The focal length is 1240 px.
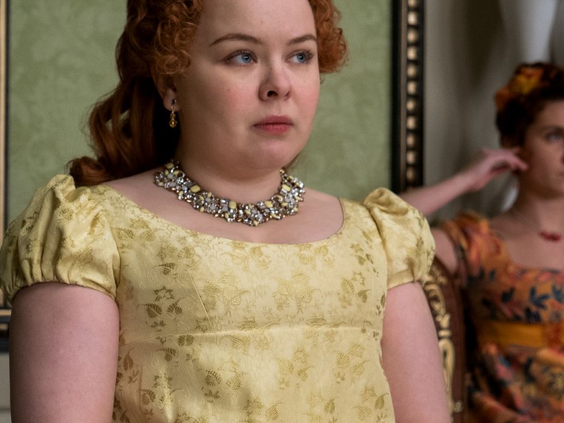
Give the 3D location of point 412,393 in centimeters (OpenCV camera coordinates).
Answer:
(18, 25, 165)

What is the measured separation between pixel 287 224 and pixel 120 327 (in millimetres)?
252

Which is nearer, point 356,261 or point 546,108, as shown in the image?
point 356,261

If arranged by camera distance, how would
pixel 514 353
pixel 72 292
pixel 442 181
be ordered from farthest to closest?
pixel 442 181 → pixel 514 353 → pixel 72 292

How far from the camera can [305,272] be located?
5.00 feet

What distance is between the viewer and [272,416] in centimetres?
148

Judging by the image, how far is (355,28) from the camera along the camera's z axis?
361 centimetres

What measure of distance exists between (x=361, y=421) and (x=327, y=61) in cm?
50

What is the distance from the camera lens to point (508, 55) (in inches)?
146

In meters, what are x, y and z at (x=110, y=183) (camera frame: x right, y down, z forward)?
(-0.22, -0.03, 1.61)

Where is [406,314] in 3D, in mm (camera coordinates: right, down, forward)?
(168, 140, 1668)

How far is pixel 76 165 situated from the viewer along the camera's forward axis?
1685 millimetres

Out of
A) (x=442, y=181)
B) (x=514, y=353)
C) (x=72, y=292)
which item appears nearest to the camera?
(x=72, y=292)

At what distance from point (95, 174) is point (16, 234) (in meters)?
0.18

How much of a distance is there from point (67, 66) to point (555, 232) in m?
1.36

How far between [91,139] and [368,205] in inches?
22.8

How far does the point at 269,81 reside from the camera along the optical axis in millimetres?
1549

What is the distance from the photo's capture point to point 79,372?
144 cm

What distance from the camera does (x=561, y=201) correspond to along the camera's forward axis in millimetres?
3260

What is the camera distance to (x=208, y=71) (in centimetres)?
156

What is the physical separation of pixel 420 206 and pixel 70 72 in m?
0.99

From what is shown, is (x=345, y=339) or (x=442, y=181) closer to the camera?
(x=345, y=339)

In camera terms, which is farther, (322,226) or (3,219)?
(3,219)
